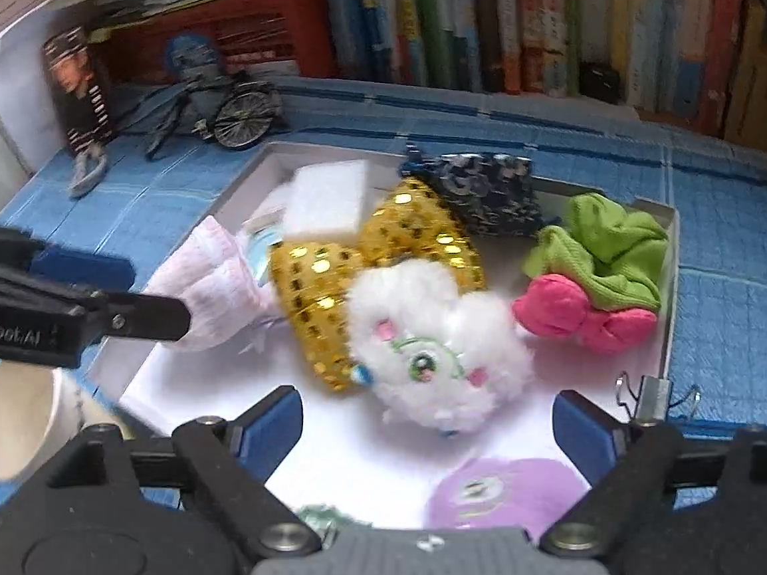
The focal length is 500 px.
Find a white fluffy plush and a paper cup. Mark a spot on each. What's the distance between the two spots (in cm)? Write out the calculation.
White fluffy plush: at (439, 354), depth: about 22.0 cm
Paper cup: at (30, 411), depth: about 19.4 cm
Difference across the image: about 22.3 cm
Depth difference = 22.0 - 19.4 = 2.6 cm
Distance = sqrt(difference across the image^2 + depth difference^2) = sqrt(22.3^2 + 2.6^2) = 22.5 cm
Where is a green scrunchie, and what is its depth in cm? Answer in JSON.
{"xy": [609, 249], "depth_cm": 23.7}
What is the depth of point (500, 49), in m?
0.43
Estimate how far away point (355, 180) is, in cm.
28.6
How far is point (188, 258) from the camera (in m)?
0.27
